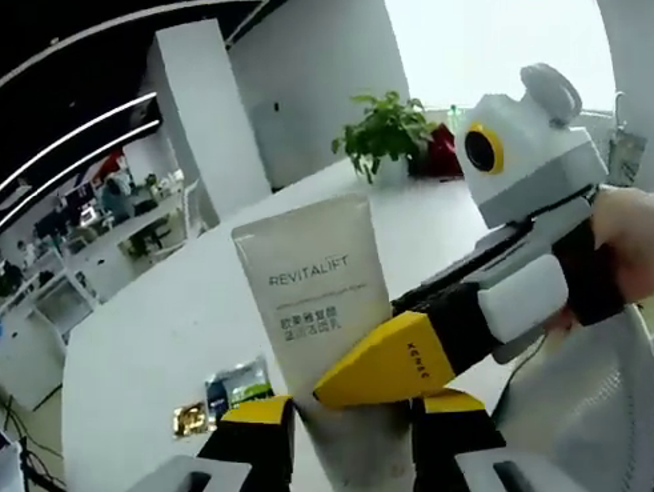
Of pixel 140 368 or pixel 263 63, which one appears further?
pixel 263 63

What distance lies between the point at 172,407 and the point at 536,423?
552 millimetres

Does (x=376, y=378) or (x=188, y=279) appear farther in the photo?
(x=188, y=279)

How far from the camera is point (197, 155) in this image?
254.6 cm

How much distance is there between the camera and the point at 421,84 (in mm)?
2095

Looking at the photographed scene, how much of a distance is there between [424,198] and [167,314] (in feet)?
2.732

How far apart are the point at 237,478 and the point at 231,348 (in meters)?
0.486

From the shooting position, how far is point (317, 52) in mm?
2471

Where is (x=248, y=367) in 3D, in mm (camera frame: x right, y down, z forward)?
(-135, 202, 433)

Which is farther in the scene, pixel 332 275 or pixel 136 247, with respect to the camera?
pixel 136 247

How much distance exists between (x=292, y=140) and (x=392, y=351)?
3.583 meters

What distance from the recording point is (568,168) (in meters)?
0.083

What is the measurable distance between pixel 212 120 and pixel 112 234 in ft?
5.189

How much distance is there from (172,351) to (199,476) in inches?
23.18

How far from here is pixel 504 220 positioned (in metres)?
0.137

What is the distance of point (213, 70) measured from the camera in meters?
2.421

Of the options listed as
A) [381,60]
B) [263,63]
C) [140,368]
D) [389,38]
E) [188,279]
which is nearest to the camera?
[140,368]

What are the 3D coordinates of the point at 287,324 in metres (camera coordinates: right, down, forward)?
(-0.014, 0.028, 0.097)

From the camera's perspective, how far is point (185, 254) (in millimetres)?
1016

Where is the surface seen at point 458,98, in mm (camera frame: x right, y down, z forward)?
(1081, -1258, 1947)

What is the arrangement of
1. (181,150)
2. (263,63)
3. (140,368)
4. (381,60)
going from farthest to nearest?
(263,63)
(181,150)
(381,60)
(140,368)

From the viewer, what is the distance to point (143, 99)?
3.687 m

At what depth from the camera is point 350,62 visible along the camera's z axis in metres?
2.336
